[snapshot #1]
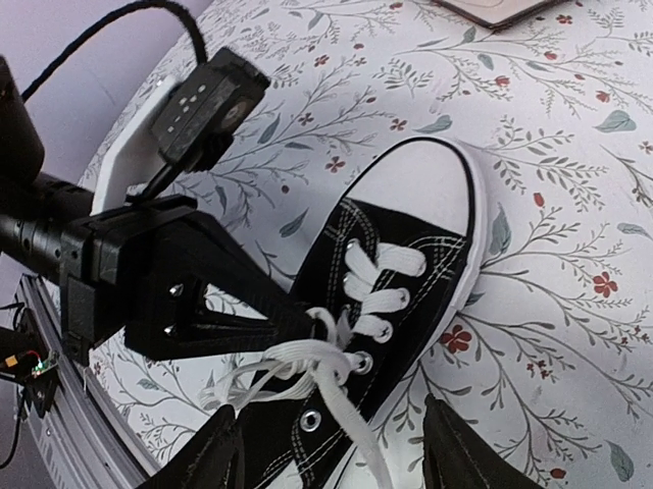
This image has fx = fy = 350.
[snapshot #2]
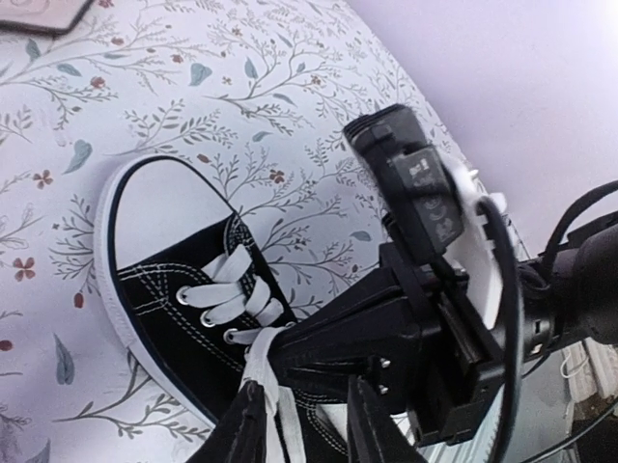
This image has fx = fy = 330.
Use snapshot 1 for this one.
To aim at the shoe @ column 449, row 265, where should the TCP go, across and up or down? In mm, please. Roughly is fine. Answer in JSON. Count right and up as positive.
{"right_mm": 54, "up_mm": 14}
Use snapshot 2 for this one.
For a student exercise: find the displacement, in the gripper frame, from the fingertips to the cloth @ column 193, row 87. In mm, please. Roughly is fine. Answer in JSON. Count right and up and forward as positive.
{"right_mm": -93, "up_mm": 86, "forward_mm": 206}
